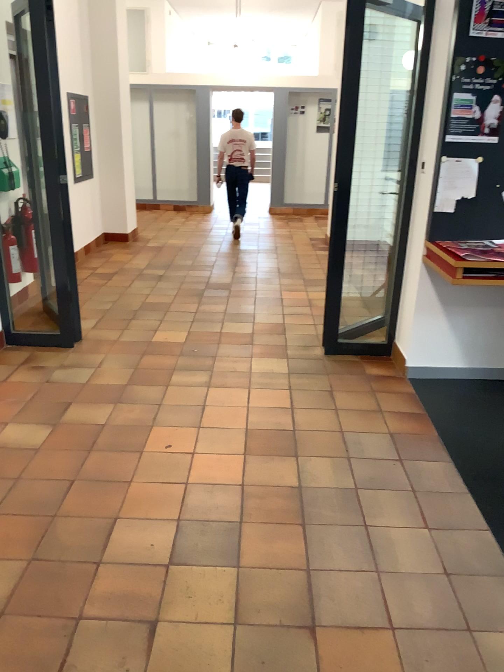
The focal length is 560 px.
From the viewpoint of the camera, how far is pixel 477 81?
3.03 m

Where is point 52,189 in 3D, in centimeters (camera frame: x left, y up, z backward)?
(132, 93, -373)

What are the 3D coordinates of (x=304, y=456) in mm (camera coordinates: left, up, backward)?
(-261, -624, -2730)

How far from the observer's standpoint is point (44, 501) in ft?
7.72

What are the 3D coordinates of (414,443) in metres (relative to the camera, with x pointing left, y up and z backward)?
(-0.84, -0.59, -2.87)

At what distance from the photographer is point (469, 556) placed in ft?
6.92

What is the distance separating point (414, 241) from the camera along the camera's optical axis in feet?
11.1

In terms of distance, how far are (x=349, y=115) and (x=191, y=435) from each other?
2190mm

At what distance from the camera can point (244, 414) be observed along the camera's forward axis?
3.12 meters

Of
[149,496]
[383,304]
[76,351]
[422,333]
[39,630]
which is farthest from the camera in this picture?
[383,304]

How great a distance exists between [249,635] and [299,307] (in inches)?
135

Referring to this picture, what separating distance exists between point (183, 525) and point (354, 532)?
0.68 meters

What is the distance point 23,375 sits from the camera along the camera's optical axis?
11.7 ft

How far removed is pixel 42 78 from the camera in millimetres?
3465

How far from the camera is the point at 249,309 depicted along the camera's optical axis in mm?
4871

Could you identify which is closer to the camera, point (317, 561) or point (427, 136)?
point (317, 561)

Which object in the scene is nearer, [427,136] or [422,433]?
[422,433]

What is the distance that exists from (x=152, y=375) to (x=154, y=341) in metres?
0.60

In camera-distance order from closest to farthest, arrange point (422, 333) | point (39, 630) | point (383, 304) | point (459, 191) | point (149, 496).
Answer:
point (39, 630) → point (149, 496) → point (459, 191) → point (422, 333) → point (383, 304)

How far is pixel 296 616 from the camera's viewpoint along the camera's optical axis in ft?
6.00

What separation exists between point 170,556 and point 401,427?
1.49 meters

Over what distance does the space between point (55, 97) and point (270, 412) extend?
94.3 inches

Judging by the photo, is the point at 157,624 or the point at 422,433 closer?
the point at 157,624
